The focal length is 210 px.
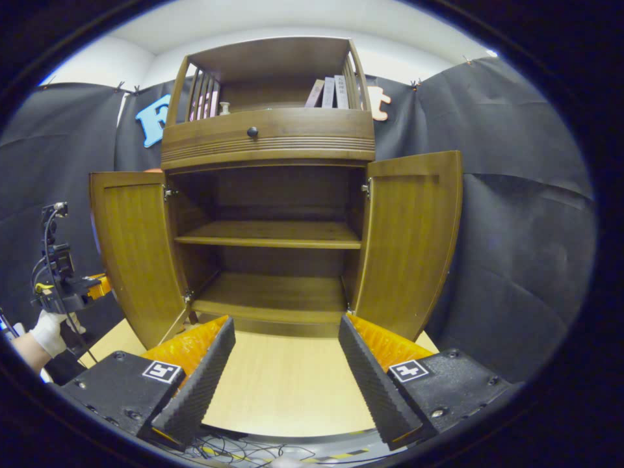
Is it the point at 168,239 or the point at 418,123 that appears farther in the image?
the point at 418,123

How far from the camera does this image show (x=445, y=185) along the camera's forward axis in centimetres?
20.9

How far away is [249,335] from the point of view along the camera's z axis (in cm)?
60.0

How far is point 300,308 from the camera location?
2.065 ft

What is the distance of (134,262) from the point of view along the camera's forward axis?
1.057ft

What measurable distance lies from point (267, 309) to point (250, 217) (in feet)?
1.403

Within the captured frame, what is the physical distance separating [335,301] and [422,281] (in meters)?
0.459

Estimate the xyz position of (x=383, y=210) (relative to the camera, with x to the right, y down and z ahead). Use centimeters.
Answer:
(15.1, -5.5, 41.6)

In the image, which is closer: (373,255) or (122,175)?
(122,175)

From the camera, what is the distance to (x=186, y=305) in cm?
53.7

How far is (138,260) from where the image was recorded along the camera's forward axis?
13.22 inches

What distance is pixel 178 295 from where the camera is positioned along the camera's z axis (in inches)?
19.67

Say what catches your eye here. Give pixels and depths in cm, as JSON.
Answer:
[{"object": "brown shoe cabinet", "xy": [267, 140], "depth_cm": 42.9}, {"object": "light wooden table", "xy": [277, 390], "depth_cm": 37.5}]

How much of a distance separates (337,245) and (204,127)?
0.479 meters

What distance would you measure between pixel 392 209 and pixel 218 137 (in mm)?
436

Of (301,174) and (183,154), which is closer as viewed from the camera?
(183,154)

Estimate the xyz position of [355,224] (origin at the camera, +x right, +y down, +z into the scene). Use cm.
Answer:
(13.6, -3.3, 63.7)

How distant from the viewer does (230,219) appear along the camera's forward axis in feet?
2.590
